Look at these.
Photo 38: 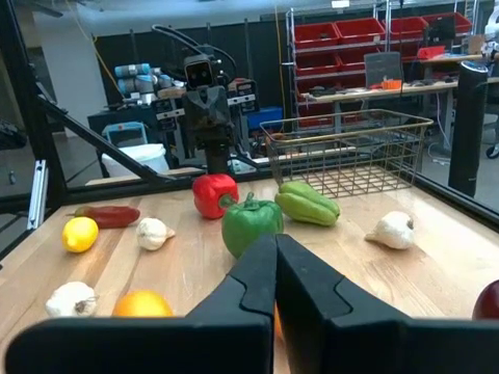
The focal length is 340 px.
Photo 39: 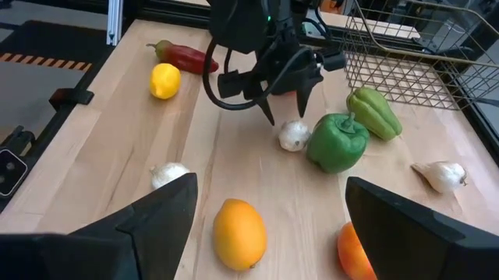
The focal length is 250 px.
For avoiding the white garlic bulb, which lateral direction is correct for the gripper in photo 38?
right

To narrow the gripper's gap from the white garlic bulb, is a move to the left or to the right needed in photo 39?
left

